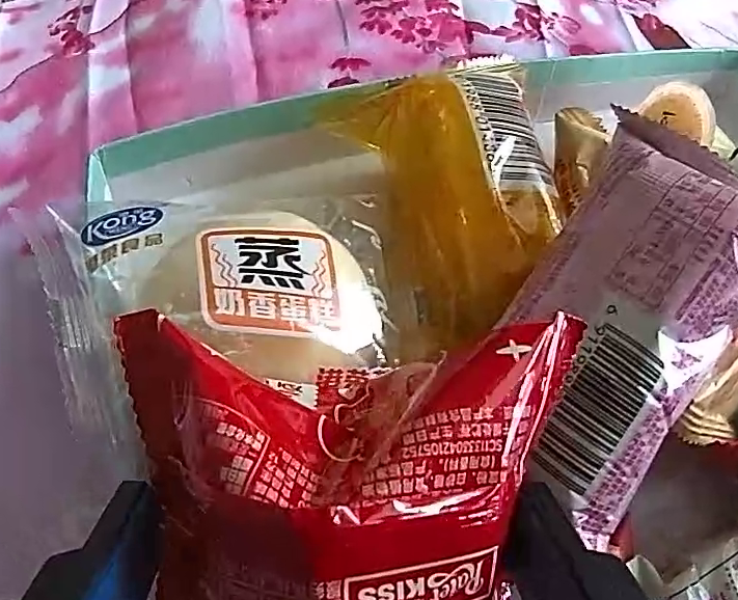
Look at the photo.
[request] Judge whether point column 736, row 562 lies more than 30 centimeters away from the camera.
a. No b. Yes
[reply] a.
